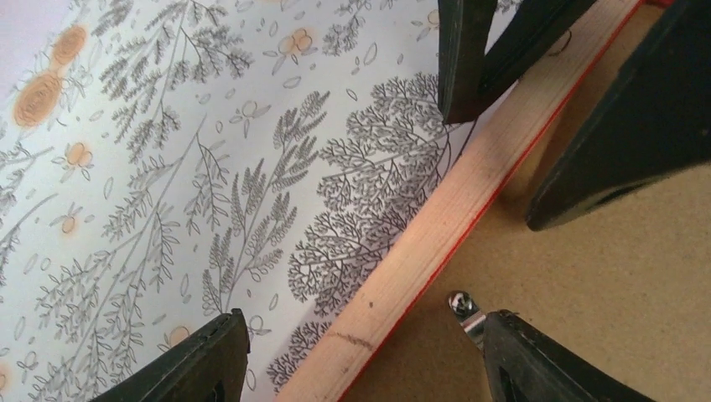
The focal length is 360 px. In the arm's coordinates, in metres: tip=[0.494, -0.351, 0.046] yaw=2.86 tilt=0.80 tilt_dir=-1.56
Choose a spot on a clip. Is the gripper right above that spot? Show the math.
Clip: pixel (460, 304)
Spot straight below the gripper: (376, 330)
Gap right in the image ≈ 0.024 m
Gap up in the image ≈ 0.007 m
Image right, in the arm's axes = (cos(yaw), sin(yaw)) = (cos(2.86), sin(2.86)) = (-0.961, 0.278)
Image up, in the arm's axes = (-sin(yaw), cos(yaw)) = (-0.278, -0.961)
Move = gap right × image right + gap up × image up = 0.024 × (-0.961, 0.278) + 0.007 × (-0.278, -0.961) = (-0.025, 0.000) m
Target = tip + move = (0.494, -0.351) + (-0.025, 0.000) = (0.469, -0.351) m
Distance to move = √((-0.025)² + 0.000²) = 0.025 m
Lined up (within 0.02 m)? 0.025 ≥ 0.02, so no
